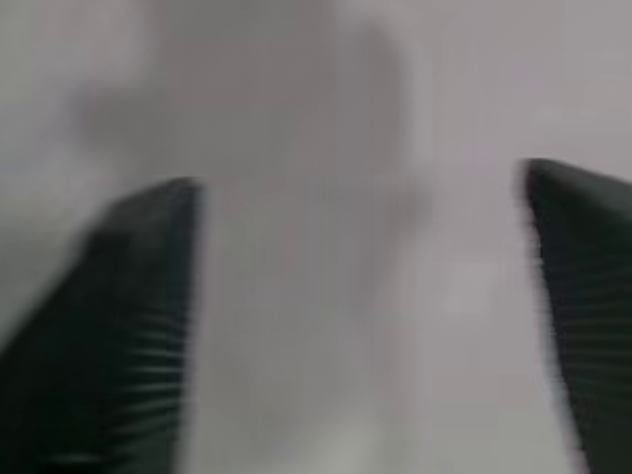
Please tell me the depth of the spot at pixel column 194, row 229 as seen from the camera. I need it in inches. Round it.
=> 4 inches
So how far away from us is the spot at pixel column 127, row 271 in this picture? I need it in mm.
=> 78 millimeters
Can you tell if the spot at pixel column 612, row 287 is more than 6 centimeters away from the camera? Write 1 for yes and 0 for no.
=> 1
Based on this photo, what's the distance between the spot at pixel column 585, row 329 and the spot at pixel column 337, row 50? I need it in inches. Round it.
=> 6 inches
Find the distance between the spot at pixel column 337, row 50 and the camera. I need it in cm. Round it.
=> 22 centimeters
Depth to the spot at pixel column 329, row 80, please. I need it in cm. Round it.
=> 21 centimeters
